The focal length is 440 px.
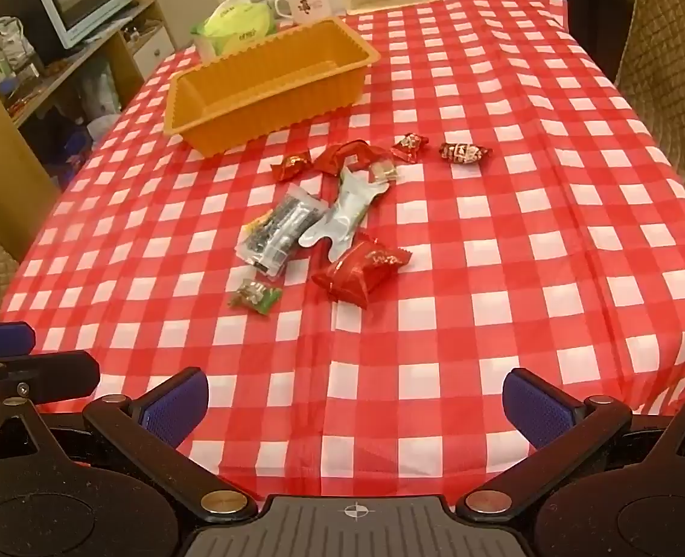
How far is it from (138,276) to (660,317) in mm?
481

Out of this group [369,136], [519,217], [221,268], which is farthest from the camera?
[369,136]

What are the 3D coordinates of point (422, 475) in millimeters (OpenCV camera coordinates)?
(50, 125, 264)

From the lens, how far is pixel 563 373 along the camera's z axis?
0.28m

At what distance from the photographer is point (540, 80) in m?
0.51

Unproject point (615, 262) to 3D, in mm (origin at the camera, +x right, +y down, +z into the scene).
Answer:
(223, -11, 320)

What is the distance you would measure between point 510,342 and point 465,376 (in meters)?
0.04

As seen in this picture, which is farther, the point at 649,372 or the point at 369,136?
the point at 369,136

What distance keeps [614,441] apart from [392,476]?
21.6cm

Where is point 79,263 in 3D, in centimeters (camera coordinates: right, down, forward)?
(-31.9, -1.6, 48.1)

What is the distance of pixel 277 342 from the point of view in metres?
0.35

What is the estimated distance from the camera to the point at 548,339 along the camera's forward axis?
299 mm

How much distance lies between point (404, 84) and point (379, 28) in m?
0.24

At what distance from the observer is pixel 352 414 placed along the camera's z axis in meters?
0.29

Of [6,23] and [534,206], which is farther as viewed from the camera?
[6,23]

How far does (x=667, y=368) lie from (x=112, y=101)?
1643 millimetres

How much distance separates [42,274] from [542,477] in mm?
597

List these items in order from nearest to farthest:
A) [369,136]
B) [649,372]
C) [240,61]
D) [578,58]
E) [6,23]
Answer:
[649,372], [369,136], [578,58], [240,61], [6,23]

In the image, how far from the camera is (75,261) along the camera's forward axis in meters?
0.49

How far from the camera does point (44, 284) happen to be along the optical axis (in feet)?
1.56

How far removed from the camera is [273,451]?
0.29 m

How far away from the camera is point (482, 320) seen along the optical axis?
0.32 meters

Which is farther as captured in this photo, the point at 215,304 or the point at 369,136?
the point at 369,136
